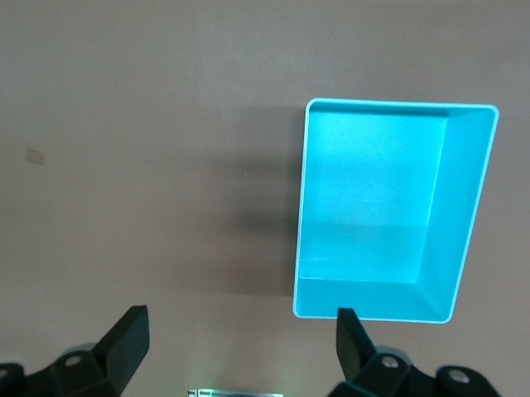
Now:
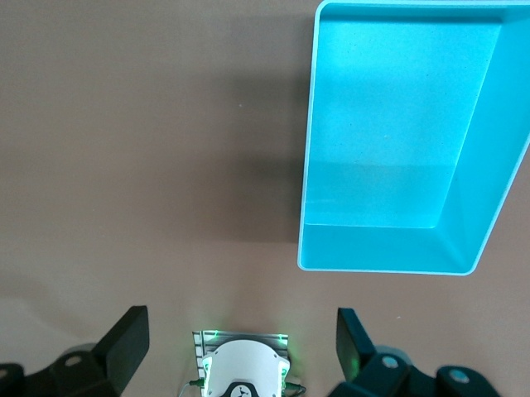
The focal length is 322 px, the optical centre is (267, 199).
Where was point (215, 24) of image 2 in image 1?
[229, 112]
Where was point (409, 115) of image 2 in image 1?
[384, 183]
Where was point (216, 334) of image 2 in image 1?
[211, 394]
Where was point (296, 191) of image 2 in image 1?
[291, 247]
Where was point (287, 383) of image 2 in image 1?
out of view
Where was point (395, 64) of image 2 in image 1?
[370, 144]
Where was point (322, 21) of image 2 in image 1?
[311, 111]
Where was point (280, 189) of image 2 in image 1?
[277, 245]
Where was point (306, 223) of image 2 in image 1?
[301, 277]
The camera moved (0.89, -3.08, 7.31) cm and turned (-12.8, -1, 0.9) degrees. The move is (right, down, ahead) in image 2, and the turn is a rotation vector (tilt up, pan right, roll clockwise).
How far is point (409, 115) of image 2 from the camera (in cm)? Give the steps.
Match in image 1: (384, 183)
Lens distortion: small
With the camera's turn undone = (384, 183) rotated by (12.8, 1, -0.9) degrees = (394, 106)
Disparity in x = 394 − 409 = -15 px
Pixels from centre = 394 − 267 = 127 px
Depth = (focal length × move right − pixels from centre × move ahead) ÷ disparity = (322 × 0.89 − 127 × 7.31) ÷ (-15) = (286.58 − 928.37) ÷ (-15) = -641.79 ÷ (-15) = 42.8 cm
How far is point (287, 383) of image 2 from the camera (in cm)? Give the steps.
Match in image 1: out of view, so can't triangulate
Depth ≈ 71.1 cm
